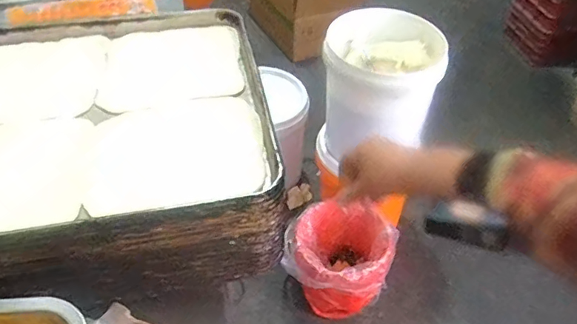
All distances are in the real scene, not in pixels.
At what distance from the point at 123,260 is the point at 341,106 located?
32.56 inches

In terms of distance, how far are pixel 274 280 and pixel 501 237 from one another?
3.705 ft

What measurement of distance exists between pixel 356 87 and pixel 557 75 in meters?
1.838

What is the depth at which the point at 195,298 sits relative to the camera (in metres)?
0.617

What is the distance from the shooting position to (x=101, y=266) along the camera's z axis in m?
0.549

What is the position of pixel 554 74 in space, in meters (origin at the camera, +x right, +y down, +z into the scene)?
(1.389, -0.458, 2.511)

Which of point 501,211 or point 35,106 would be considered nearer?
point 501,211

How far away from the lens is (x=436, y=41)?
1272mm

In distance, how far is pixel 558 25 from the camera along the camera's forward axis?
7.816 ft

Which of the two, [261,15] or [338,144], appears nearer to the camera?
[338,144]

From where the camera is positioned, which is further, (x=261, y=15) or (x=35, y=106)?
(x=261, y=15)

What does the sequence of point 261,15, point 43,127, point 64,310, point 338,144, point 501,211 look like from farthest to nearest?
point 261,15 → point 338,144 → point 43,127 → point 64,310 → point 501,211

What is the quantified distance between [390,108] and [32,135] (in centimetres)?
78.0

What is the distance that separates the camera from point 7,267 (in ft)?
1.749

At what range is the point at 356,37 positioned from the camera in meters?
1.371

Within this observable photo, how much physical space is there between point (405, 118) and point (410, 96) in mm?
62

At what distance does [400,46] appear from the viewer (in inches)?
51.98

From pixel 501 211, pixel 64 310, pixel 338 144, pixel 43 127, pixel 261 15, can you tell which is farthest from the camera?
pixel 261 15

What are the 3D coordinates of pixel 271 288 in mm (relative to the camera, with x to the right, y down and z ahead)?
(-48, 376, 1458)

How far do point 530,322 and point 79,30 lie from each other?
1372 mm

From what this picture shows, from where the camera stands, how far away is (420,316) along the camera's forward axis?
4.781ft

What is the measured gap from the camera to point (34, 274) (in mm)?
551

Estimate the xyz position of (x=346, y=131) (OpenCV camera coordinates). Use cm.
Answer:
(15.6, -8.1, 131.9)
